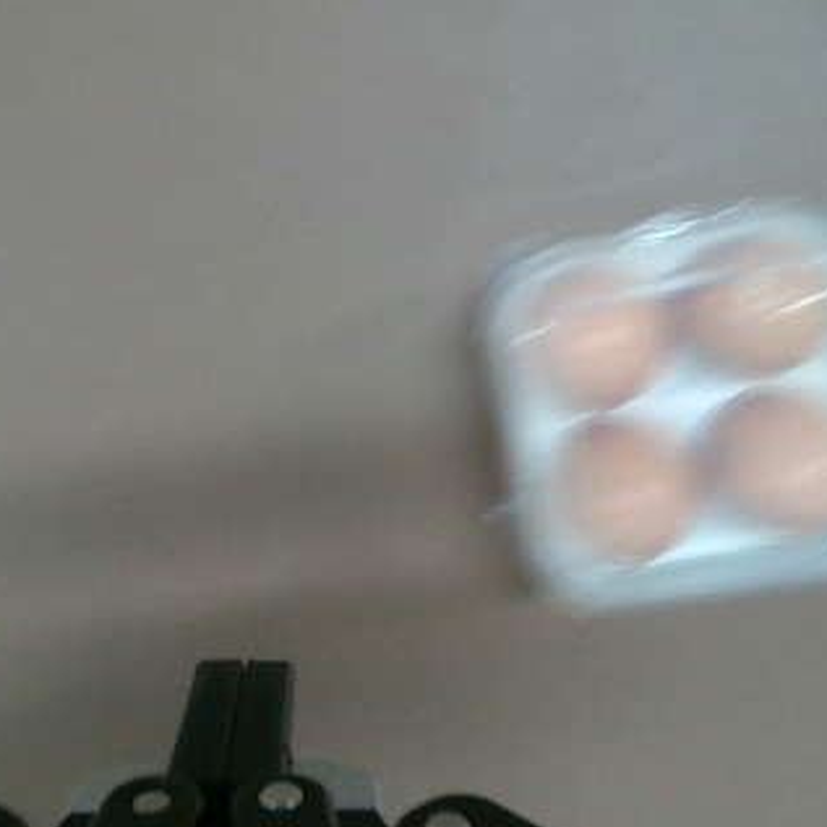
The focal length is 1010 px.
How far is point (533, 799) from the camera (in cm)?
33.4
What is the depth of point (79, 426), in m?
0.34
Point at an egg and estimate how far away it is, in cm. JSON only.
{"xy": [789, 463], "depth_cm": 27.2}
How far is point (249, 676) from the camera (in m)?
0.15
